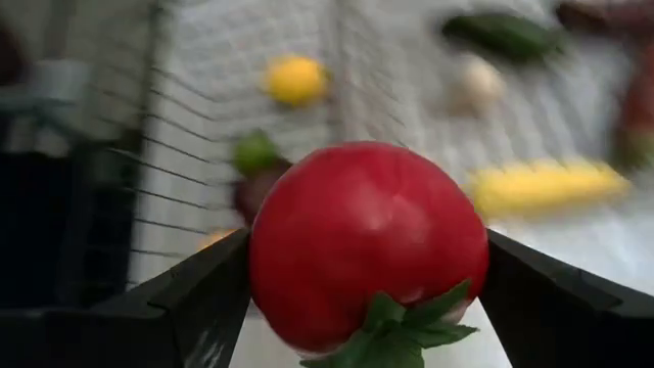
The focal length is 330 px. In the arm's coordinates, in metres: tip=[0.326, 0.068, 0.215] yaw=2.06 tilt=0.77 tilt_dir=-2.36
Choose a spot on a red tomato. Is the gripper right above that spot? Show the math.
Red tomato: pixel (369, 245)
Spot straight below the gripper: (363, 242)
Gap right in the image: about 0.007 m
Gap up in the image: about -0.007 m
Image right, in the arm's axes = (cos(yaw), sin(yaw)) = (cos(2.06), sin(2.06)) = (-0.470, 0.883)
Image up, in the arm's axes = (-sin(yaw), cos(yaw)) = (-0.883, -0.470)
Move = gap right * image right + gap up * image up = 0.007 * (-0.470, 0.883) + (-0.007) * (-0.883, -0.470) = (0.003, 0.009) m
New position = tip + move = (0.326, 0.068) + (0.003, 0.009) = (0.329, 0.077) m
Distance to move = sqrt(0.003^2 + 0.009^2) = 0.009 m
Lined up (within 0.02 m)? 0.009 < 0.02, so yes
